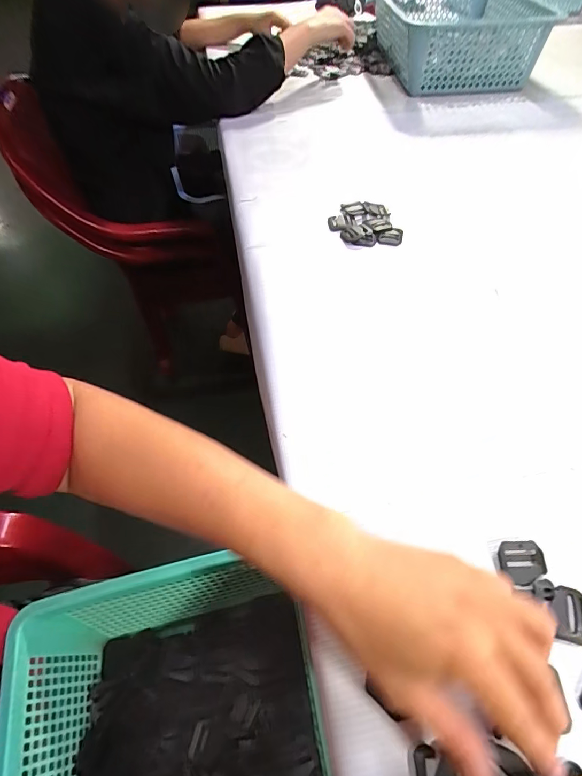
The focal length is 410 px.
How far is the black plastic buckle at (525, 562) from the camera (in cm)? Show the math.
Opposite edges: (498, 565), (546, 565)
Actual size ≈ 3.2 cm
Size in pixels = 546 - 498 = 48 px
Depth = focal length · actual size / size in pixels = 410 · 3.2 / 48 = 27.3 cm
